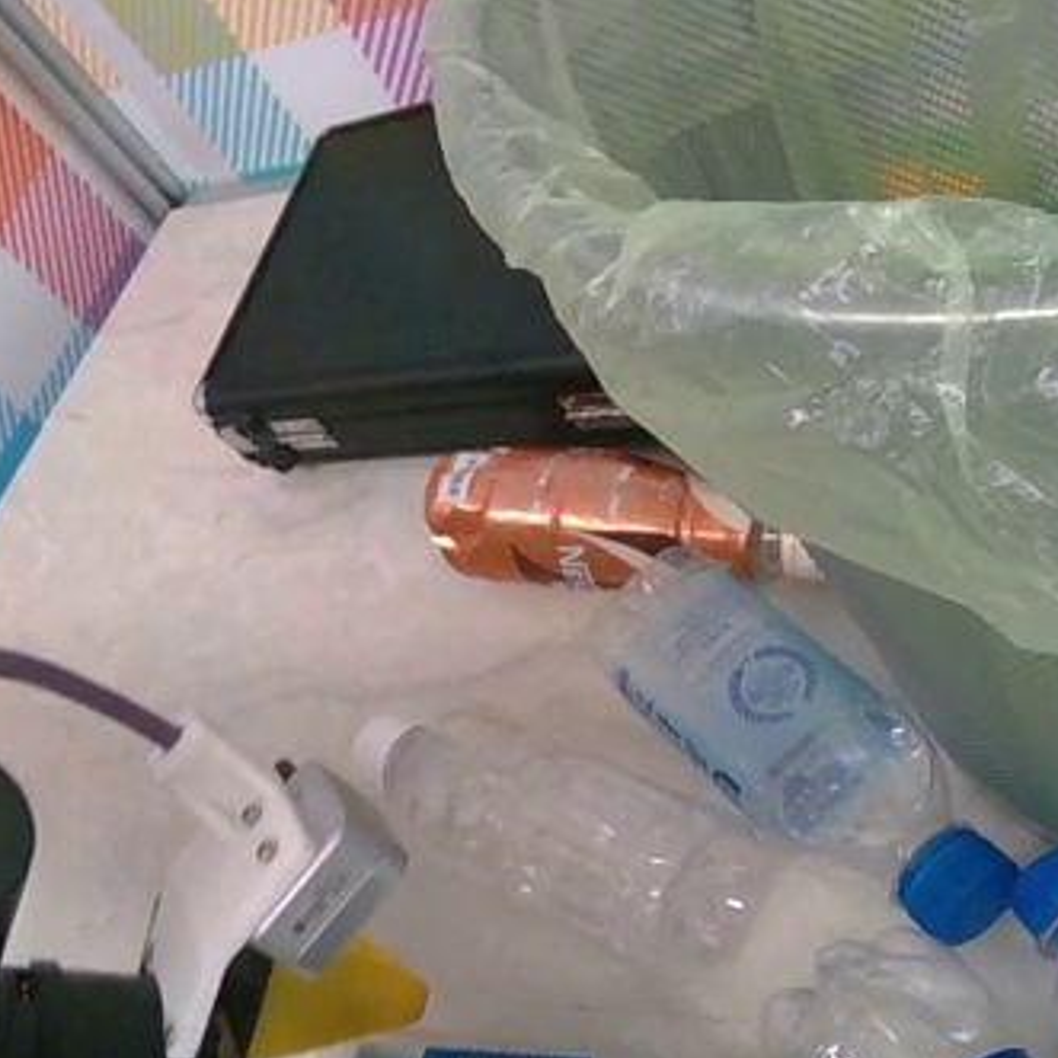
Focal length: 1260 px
Q: Is the bin liner at pixel (912, 273) less or more of a hazard to an arm working on the right side of the view than to one on the left? Answer in JSON.
A: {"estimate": "more"}
Q: If the image is turned a quarter turn clockwise, does the bin liner at pixel (912, 273) end up lower or higher than the white cap at pixel (378, 736)? Answer in JSON.
A: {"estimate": "lower"}
Q: If objects in the photo were listed from top to bottom, which of the bin liner at pixel (912, 273) or the blue-capped bottle at pixel (778, 720) would come earlier? Answer in JSON.
A: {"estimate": "the bin liner"}
Q: To drag the white cap at pixel (378, 736) away from the blue-capped bottle at pixel (778, 720), should I pull it rightward in the picture? Answer in JSON.
A: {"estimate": "no"}
Q: Suppose the gripper picks items starting from the bottom of the frame and working up. Which of the bin liner at pixel (912, 273) or the white cap at pixel (378, 736) does it pick first? Answer in JSON.
A: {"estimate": "the white cap"}
Q: Which fits the blank to make this true, closer to or farther from: 'the bin liner at pixel (912, 273) is ___ the camera than the blue-capped bottle at pixel (778, 720)'? Answer in JSON.
A: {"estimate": "closer to"}
